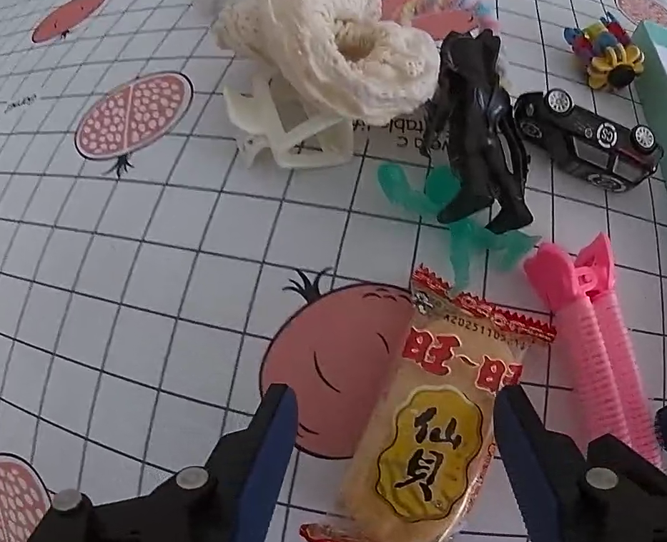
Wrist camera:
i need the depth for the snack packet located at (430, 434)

12.1 centimeters.

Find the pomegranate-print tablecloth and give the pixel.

(36, 234)

